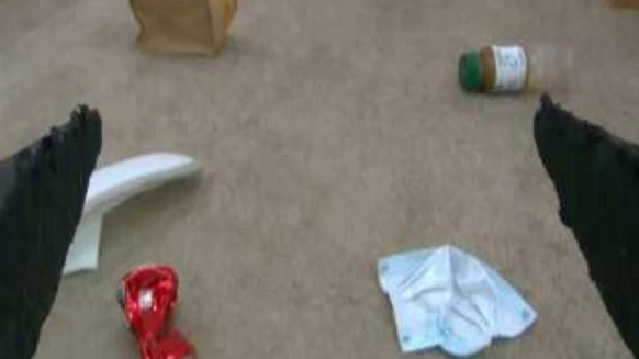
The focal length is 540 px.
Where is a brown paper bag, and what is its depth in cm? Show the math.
Location: (187, 25)
Edge pixels: (134, 15), (232, 19)
Span in the image = sqrt((232 - 134)**2 + (19 - 15)**2) = 98 px
True span ~ 15.5 cm
Depth = focal length * true span / span in the image = 540 * 15.5 / 98 = 85.4 cm
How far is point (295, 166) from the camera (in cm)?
66.9
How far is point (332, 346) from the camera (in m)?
0.480
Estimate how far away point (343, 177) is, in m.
0.656
